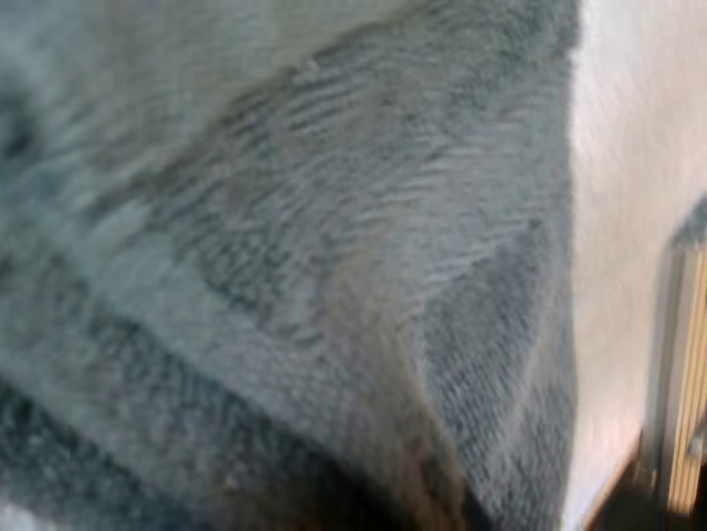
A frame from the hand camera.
Input: Need the farther of point (669, 482) and point (645, 75) from the camera.
Output: Point (669, 482).
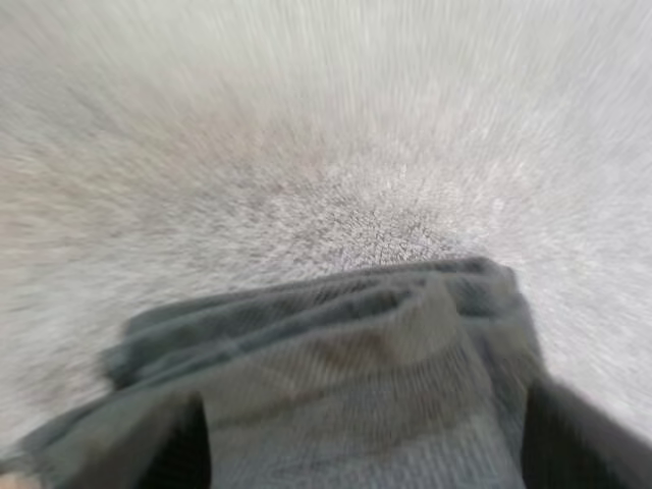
Input: Need the farther of point (394, 472) and point (571, 311) from the camera.
Output: Point (571, 311).
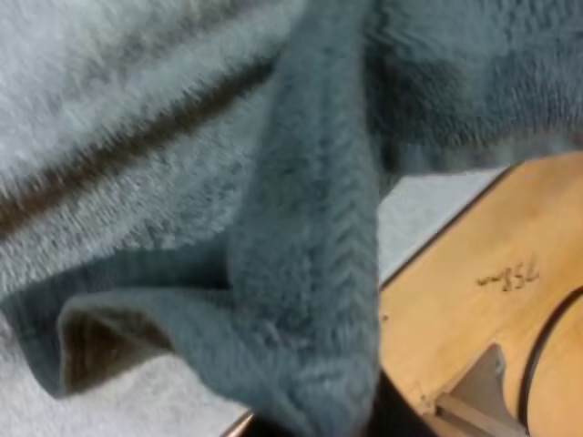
Input: Need the farther of point (471, 306) and point (556, 386) from the camera.
Output: Point (556, 386).
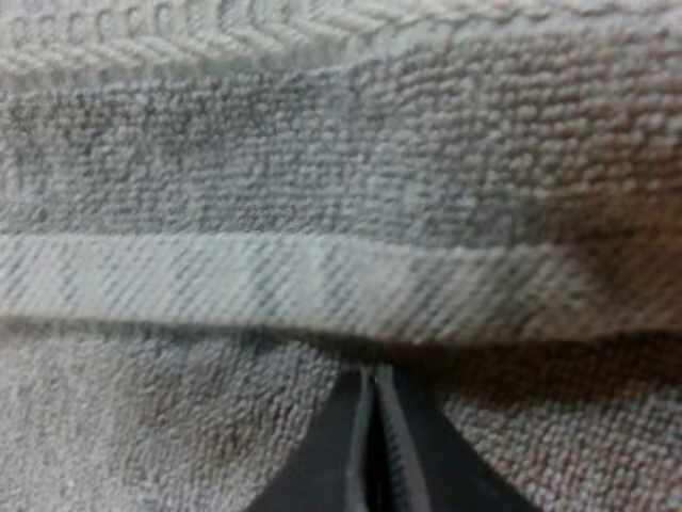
Input: Need the farther of point (581, 265) and point (62, 308) from the camera.
Output: Point (62, 308).
